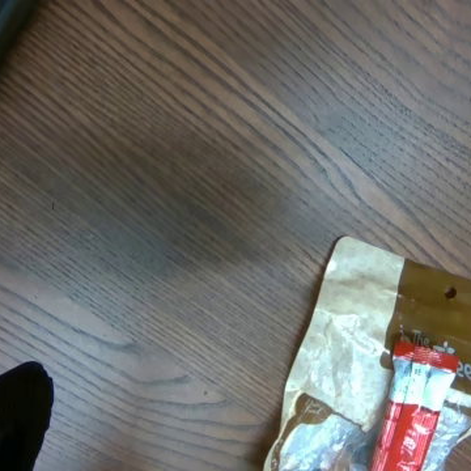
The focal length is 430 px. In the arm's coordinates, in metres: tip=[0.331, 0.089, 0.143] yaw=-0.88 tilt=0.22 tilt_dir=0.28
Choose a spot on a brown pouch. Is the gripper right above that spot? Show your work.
Brown pouch: at (391, 300)
Where the gripper would land: (244, 230)
Error right in the image: about 0.086 m
Error up in the image: about -0.040 m
Image right, in the arm's axes = (cos(yaw), sin(yaw)) = (cos(-0.88), sin(-0.88)) = (0.637, -0.771)
Image up, in the arm's axes = (-sin(yaw), cos(yaw)) = (0.771, 0.637)
Move = error right * image right + error up * image up = 0.086 * (0.637, -0.771) + (-0.040) * (0.771, 0.637) = (0.024, -0.092) m
Target = tip + move = (0.331, 0.089) + (0.024, -0.092) = (0.355, -0.003) m
Length of the move = sqrt(0.024^2 + (-0.092)^2) = 0.095 m
Lined up (within 0.02 m)? 0.095 >= 0.02, so no
